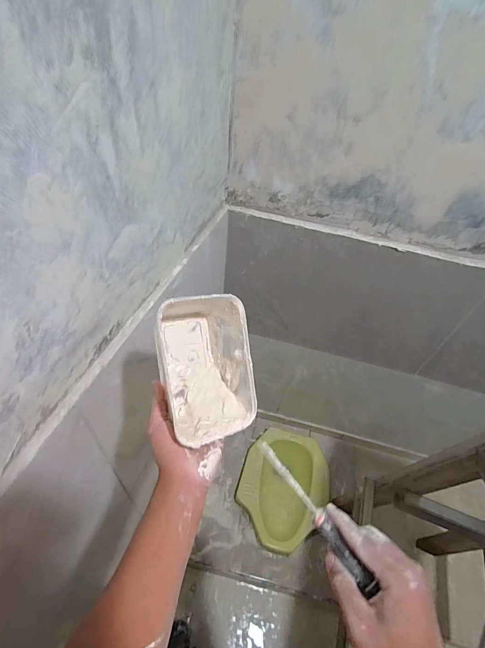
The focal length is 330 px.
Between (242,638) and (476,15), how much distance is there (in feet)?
5.571

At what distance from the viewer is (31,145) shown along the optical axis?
12.06 inches

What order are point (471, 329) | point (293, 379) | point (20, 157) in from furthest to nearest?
point (293, 379)
point (471, 329)
point (20, 157)

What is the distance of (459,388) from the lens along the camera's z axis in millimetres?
1121

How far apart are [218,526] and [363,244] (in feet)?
3.678

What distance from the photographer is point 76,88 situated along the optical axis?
33.4 cm

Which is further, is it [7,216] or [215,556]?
[215,556]

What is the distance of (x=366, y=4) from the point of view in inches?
21.96

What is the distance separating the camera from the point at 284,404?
1.438 m

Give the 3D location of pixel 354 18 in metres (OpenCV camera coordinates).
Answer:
(0.192, -0.521, 0.574)

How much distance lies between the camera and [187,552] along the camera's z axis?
370 mm

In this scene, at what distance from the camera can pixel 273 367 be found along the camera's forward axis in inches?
51.34

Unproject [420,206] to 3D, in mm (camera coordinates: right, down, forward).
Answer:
(406, -266, 758)

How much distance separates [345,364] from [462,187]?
2.198 ft

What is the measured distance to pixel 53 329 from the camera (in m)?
0.404

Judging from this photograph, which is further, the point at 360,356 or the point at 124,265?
the point at 360,356

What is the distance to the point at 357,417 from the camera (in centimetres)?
139.4

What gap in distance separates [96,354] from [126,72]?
36.9 cm

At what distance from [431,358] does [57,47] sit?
3.756ft

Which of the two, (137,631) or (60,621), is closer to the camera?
(137,631)

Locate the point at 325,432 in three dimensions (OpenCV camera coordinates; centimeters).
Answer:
(37.8, 49.5, 151.1)

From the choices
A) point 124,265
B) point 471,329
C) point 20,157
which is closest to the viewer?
point 20,157

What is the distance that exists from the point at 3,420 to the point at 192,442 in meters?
0.209
